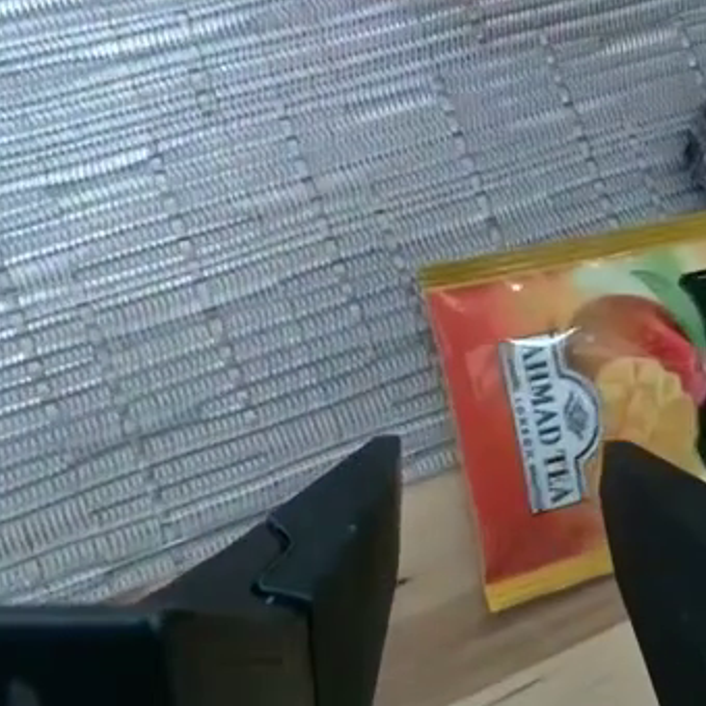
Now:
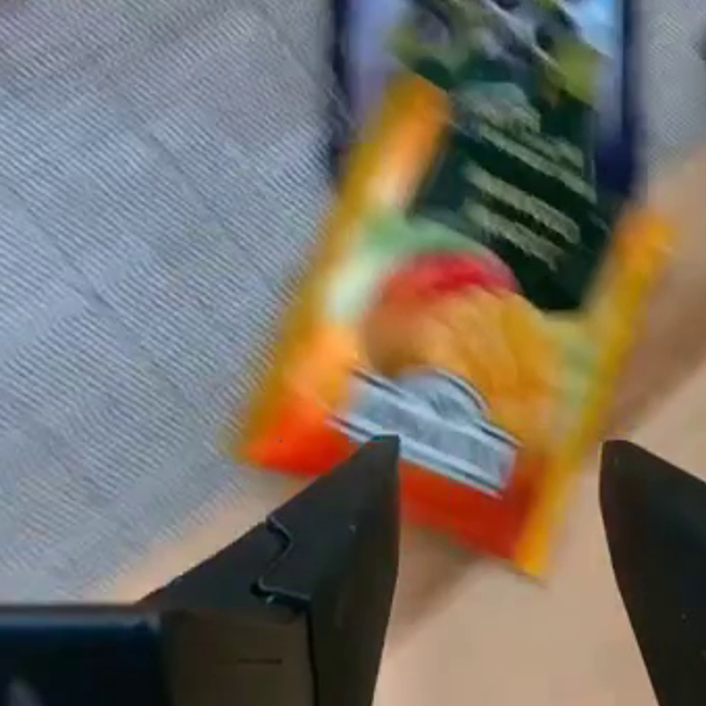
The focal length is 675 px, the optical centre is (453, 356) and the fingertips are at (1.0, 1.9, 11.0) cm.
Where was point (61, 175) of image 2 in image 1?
[494, 107]
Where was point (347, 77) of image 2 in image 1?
out of view
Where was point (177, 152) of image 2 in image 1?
[585, 118]
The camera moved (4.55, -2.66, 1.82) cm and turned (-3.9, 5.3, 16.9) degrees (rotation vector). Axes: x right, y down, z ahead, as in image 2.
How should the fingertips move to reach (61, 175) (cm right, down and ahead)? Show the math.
Same point in image 1: (494, 107)
Lens distortion: small
With the camera's turn undone = (494, 107) rotated by (3.9, -5.3, -16.9) degrees = (349, 61)
Shift in x = 349 − 61 = 288 px
Pixels from centre = 349 − 453 = -104 px
Depth = (focal length × move right − pixels from centre × move ahead) ÷ shift = (675 × 4.55 − (-104) × 1.82) ÷ 288 = (3071.25 − (-189.28)) ÷ 288 = 3260.53 ÷ 288 = 11.3 cm
Right of the camera = (x − centre x) × depth ÷ focal length = (61 − 453) × 11.3 ÷ 675 = -6.6 cm
Down from the camera = (y − centre y) × depth ÷ focal length = (175 − 356) × 11.3 ÷ 675 = -3.0 cm
Offset = (right, down, depth) − fingertips = (-6.6, -3.0, 11.3) − (1.0, 1.9, 11.0) = (-7.6, -4.9, 0.3) cm
Would closing now pinch that exact spot? no
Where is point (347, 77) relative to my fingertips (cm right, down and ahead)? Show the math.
Same point in image 1: out of view, so can't triangulate
Estimated depth ≈ 12.5 cm
Right of the camera = (x − centre x) × depth ÷ focal length = (347 − 453) × 12.5 ÷ 675 = -2.0 cm
Down from the camera = (y − centre y) × depth ÷ focal length = (77 − 356) × 12.5 ÷ 675 = -5.2 cm
Offset = (right, down, depth) − fingertips = (-2.0, -5.2, 12.5) − (1.0, 1.9, 11.0) = (-3.0, -7.1, 1.5) cm
Would closing now pinch that exact spot? no
